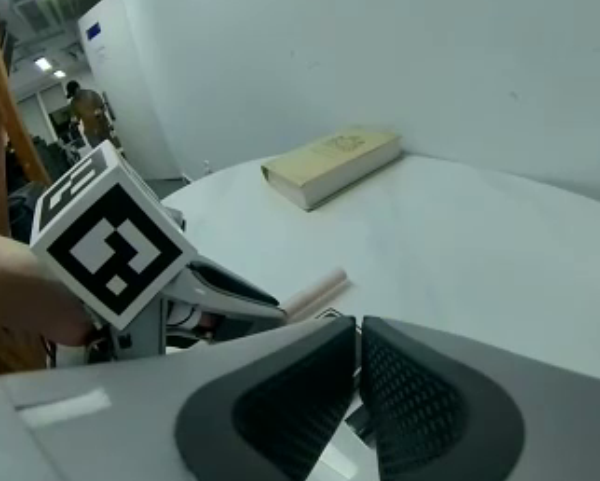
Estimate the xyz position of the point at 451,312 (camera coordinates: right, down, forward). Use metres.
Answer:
(0.134, 0.070, 0.232)

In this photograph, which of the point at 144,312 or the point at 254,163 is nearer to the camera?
the point at 144,312

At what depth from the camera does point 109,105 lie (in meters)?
2.711

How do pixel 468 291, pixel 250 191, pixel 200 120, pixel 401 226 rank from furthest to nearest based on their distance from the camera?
1. pixel 200 120
2. pixel 250 191
3. pixel 401 226
4. pixel 468 291

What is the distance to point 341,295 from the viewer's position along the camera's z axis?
11.46 inches

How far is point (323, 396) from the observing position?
98 millimetres

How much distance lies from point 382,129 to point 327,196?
0.658ft

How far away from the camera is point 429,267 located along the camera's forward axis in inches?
10.97

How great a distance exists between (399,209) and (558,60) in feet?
0.957

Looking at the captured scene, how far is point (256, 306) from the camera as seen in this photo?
23.8 centimetres

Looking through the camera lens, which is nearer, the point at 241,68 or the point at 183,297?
the point at 183,297

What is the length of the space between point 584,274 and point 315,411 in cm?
28.5

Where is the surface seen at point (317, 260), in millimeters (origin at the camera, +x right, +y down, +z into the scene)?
(21, 24, 344)

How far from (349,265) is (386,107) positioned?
33.2 centimetres

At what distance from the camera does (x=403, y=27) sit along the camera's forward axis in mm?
343

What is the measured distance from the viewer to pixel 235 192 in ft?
1.822

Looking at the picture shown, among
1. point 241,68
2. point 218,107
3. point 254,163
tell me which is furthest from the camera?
point 218,107

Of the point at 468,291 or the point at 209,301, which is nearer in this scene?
the point at 209,301

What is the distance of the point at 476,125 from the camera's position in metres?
0.349

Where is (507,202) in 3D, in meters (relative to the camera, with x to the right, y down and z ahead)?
(0.273, -0.042, 0.305)

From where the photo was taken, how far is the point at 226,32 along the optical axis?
2.550 ft

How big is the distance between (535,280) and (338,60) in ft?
1.711

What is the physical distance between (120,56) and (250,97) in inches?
96.80
